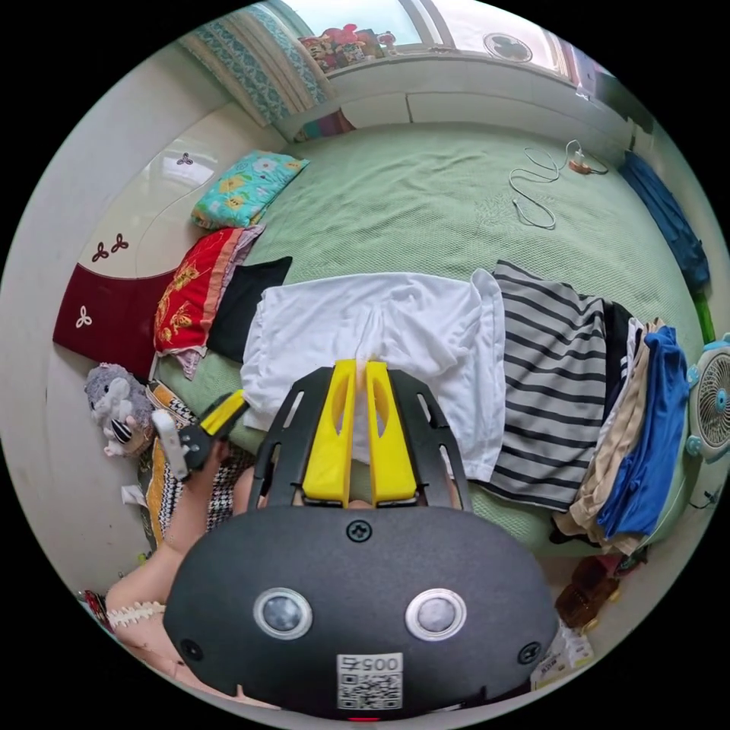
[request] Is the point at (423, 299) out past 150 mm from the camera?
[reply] yes
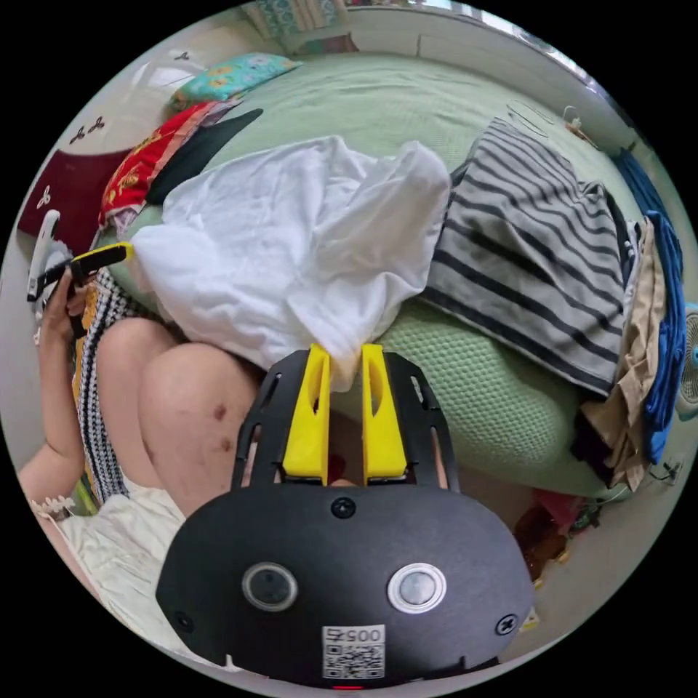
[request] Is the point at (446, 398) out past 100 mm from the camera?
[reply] yes
